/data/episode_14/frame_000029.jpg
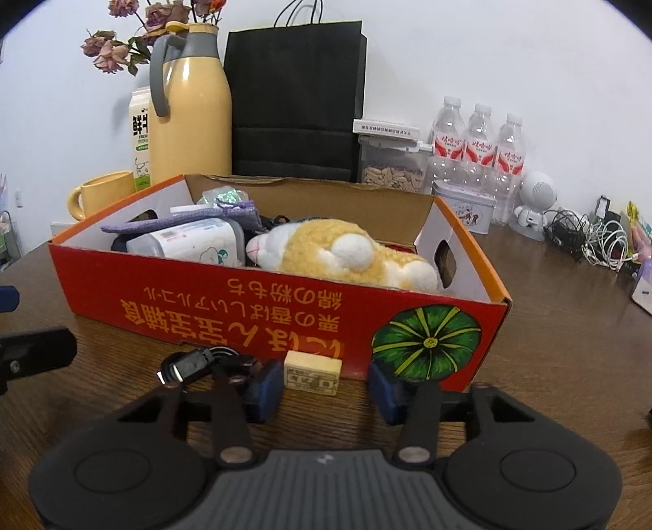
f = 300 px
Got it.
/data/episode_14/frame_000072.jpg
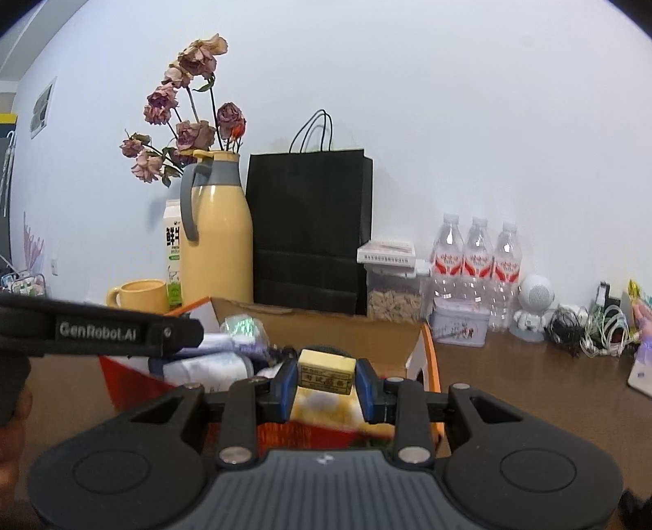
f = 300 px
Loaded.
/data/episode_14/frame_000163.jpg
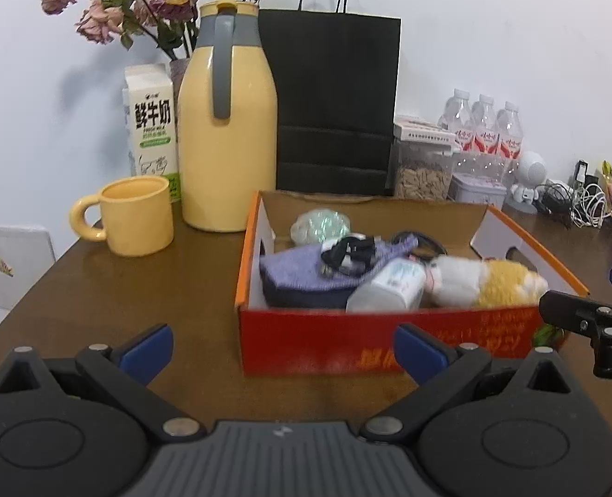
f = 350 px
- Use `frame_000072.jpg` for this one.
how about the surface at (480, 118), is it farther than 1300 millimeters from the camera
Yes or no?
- no
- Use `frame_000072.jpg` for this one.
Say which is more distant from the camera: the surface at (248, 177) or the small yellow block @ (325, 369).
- the surface at (248, 177)
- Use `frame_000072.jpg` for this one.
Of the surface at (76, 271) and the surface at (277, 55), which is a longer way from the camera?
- the surface at (76, 271)
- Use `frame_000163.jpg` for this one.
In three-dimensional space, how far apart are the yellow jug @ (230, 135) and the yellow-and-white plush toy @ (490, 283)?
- about 331 millimeters
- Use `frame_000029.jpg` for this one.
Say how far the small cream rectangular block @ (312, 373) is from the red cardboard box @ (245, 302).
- about 52 millimeters
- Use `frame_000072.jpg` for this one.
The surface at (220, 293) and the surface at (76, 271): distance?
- about 1123 millimeters
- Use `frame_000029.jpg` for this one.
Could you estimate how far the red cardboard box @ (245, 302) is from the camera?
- about 154 millimeters
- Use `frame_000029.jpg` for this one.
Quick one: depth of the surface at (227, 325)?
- about 167 millimeters
